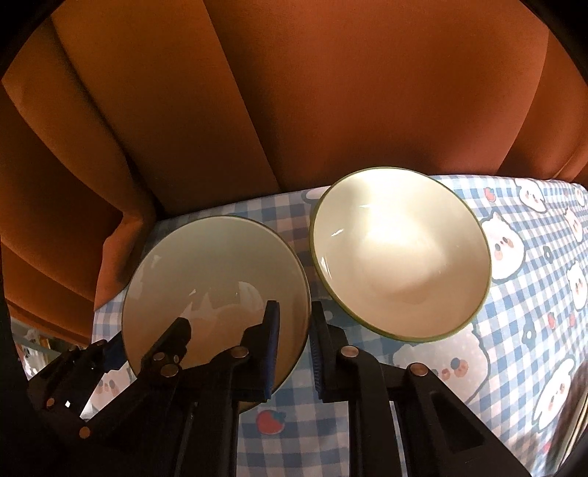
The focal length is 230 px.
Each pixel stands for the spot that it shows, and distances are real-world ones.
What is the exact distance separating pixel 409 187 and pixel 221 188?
17.2 cm

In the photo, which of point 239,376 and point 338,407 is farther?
point 338,407

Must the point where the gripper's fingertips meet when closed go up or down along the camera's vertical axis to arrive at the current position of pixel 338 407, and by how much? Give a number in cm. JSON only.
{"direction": "down", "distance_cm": 8.2}

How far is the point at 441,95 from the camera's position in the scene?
138mm

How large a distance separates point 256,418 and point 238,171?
8.45 inches

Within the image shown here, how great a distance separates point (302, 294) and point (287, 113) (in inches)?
5.56

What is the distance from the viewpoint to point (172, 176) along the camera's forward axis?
17.6cm

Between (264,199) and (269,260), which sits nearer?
(269,260)

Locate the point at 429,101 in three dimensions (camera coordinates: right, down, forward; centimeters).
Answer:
(12.8, -14.0, 14.7)

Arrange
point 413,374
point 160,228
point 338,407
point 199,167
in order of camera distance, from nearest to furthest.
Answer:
point 413,374 → point 338,407 → point 199,167 → point 160,228

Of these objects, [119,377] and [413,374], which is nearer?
[413,374]

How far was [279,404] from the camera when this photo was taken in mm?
145

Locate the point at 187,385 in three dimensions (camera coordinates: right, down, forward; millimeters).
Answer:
(-35, 46, 61)

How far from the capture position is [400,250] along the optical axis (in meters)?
0.165

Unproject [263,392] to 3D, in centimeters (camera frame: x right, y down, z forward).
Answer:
(-0.9, 4.6, 6.3)

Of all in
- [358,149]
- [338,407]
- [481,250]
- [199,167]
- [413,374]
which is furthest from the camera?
[358,149]

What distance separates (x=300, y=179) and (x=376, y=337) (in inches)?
6.83

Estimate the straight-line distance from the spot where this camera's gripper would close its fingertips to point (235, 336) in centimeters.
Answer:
5.1

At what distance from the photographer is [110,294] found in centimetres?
19.8

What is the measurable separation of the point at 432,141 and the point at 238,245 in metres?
0.229

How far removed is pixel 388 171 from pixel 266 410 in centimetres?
20.5

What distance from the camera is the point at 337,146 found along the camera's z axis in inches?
7.78

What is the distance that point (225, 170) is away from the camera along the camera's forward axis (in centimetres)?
19.2

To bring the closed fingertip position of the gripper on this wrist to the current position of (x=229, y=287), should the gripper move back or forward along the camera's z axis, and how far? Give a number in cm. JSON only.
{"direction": "forward", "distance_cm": 2.2}

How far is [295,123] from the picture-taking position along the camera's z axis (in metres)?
0.169

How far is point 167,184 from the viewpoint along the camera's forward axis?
18.4cm

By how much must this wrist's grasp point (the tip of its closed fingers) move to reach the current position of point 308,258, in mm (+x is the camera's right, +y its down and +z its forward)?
(14, -30, 72)
